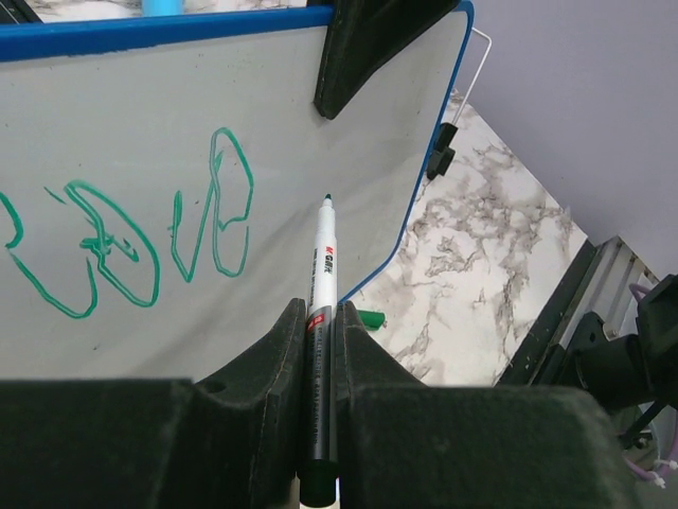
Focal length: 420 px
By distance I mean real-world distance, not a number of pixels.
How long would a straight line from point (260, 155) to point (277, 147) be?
0.9 centimeters
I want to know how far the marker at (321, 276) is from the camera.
15.0 centimeters
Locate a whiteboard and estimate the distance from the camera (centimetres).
(159, 127), 12.1 centimeters
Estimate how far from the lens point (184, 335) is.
19.0 centimeters
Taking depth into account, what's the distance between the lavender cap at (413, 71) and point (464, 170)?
No lavender cap in view, so I can't say.
